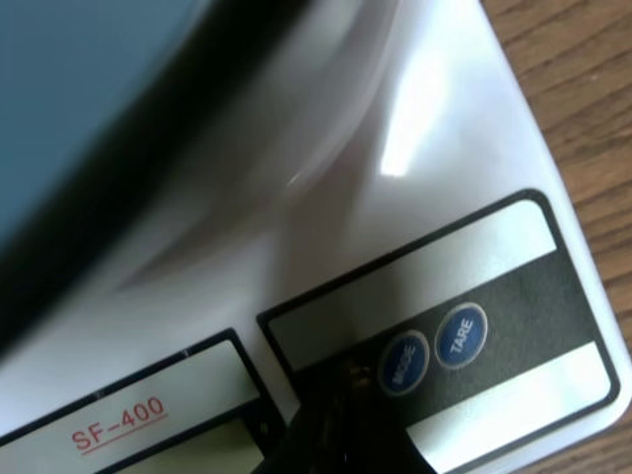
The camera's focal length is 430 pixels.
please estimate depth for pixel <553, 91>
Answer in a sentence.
It's 10.7 centimeters away.
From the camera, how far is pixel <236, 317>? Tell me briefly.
Depth: 9.5 centimeters.
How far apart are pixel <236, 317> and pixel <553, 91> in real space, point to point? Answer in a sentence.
It comes to 9.8 centimeters.
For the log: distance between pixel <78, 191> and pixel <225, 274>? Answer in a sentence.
It's about 4.7 centimeters.
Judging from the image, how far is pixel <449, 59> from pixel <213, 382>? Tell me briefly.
8.7 centimeters
